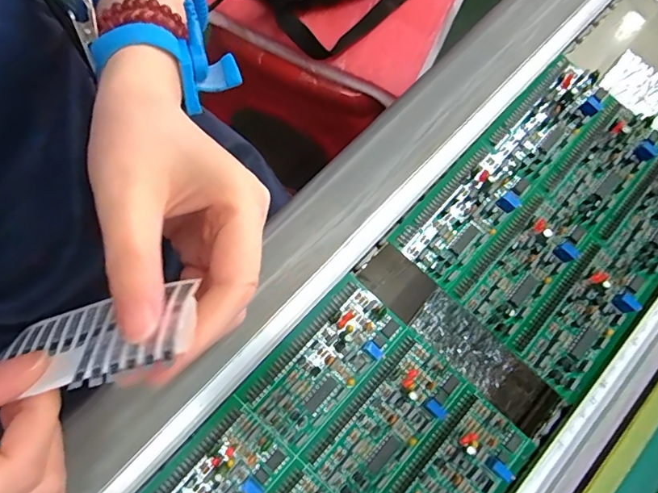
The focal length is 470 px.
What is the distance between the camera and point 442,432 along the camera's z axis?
235 millimetres

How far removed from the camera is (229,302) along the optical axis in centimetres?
17.1

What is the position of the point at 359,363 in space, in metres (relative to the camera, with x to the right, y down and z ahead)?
(0.015, 0.059, 0.237)

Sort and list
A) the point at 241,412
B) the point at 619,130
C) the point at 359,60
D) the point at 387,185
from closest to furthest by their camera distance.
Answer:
the point at 241,412
the point at 387,185
the point at 619,130
the point at 359,60

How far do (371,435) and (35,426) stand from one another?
0.14 m

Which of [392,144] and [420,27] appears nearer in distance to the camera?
[392,144]

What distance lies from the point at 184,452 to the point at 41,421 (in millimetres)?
78

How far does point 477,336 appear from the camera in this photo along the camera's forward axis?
1.129 ft

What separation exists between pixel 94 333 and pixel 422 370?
0.501 feet

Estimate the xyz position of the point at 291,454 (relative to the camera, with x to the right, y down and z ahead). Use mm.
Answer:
(-18, 99, 225)

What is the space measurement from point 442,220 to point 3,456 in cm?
21.6

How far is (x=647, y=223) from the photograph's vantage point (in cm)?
26.9

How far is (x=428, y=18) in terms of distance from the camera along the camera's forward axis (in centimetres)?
60.9

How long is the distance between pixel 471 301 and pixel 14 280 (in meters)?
0.33

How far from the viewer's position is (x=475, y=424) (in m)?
0.24

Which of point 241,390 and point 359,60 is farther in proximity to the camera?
point 359,60

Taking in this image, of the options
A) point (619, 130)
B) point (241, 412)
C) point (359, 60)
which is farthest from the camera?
point (359, 60)

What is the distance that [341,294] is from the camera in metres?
0.25

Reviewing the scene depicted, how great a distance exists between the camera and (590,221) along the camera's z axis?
268mm

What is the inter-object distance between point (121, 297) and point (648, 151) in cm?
29.0

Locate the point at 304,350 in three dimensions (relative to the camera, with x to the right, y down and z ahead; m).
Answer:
(-0.012, 0.052, 0.239)

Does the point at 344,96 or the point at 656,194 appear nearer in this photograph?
the point at 656,194

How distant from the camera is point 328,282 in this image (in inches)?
9.54
